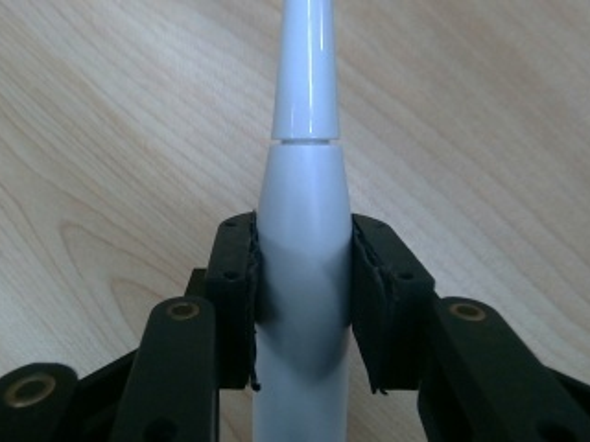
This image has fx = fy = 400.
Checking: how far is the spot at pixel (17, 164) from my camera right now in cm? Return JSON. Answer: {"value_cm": 14.6}
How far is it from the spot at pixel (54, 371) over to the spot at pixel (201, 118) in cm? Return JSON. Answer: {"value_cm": 11.1}
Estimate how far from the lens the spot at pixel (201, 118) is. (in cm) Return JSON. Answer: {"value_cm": 15.0}
